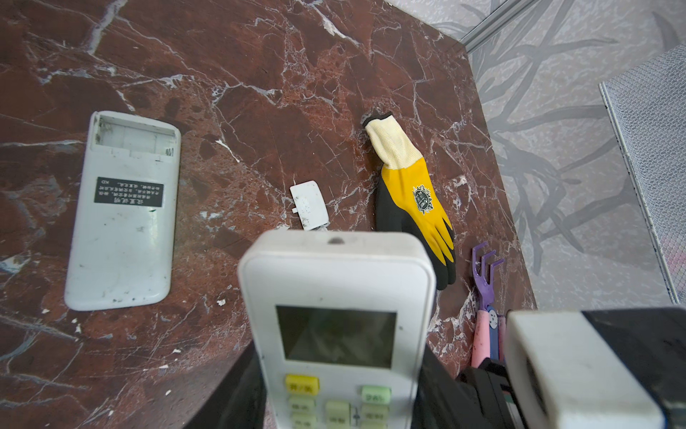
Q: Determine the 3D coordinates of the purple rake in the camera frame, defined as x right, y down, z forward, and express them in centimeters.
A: (24.8, 12.7, 41.6)
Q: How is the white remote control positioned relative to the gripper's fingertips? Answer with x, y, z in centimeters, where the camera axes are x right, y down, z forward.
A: (-0.1, -3.5, -2.9)
